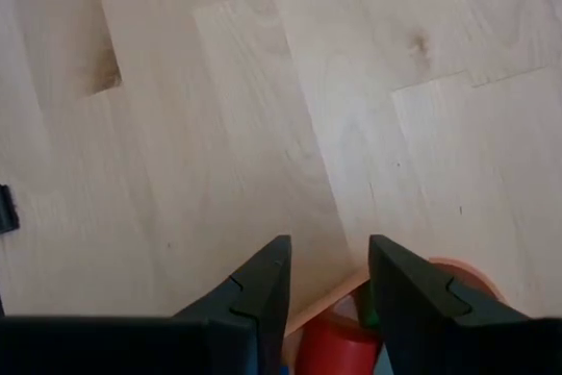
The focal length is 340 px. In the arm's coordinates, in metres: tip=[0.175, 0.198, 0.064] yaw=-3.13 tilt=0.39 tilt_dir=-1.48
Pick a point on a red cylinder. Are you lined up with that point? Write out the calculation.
Red cylinder: pixel (337, 338)
Going straight down, the gripper lands at: (322, 227)
Offset right in the image ≈ 0.006 m
Offset up in the image ≈ -0.050 m
Image right, in the arm's axes = (cos(yaw), sin(yaw)) = (cos(-3.13), sin(-3.13)) = (-1.000, -0.012)
Image up, in the arm's axes = (-sin(yaw), cos(yaw)) = (0.012, -1.000)
Move = offset right × image right + offset up × image up = 0.006 × (-1.000, -0.012) + (-0.050) × (0.012, -1.000) = (-0.007, 0.050) m
Target = tip + move = (0.175, 0.198) + (-0.007, 0.050) = (0.168, 0.248) m
Distance to move = √((-0.007)² + 0.050²) = 0.050 m
Lined up (within 0.02 m)? 0.050 ≥ 0.02, so no
